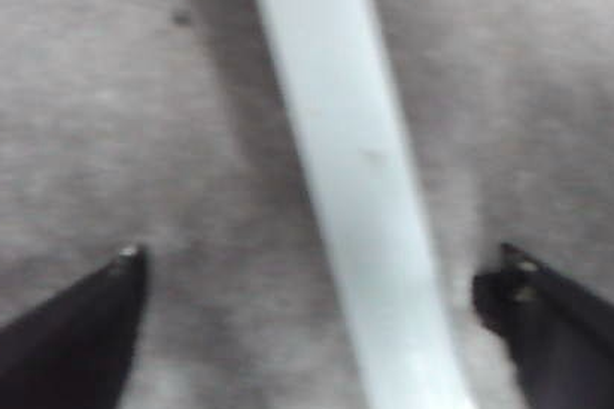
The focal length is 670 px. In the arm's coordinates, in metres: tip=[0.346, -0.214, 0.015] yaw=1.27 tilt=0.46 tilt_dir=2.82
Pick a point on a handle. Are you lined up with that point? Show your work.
Handle: pixel (333, 103)
Where the gripper would land: (320, 268)
Error right in the image ≈ 0.002 m
Error up in the image ≈ 0.031 m
Image right, in the arm's axes = (cos(yaw), sin(yaw)) = (cos(1.27), sin(1.27)) = (0.296, 0.955)
Image up, in the arm's axes = (-sin(yaw), cos(yaw)) = (-0.955, 0.296)
Move = error right * image right + error up * image up = 0.002 * (0.296, 0.955) + 0.031 * (-0.955, 0.296) = (-0.029, 0.011) m
Target = tip + move = (0.346, -0.214) + (-0.029, 0.011) = (0.317, -0.203) m
Length of the move = sqrt((-0.029)^2 + 0.011^2) = 0.031 m
Lined up (within 0.02 m)? 0.031 >= 0.02, so no
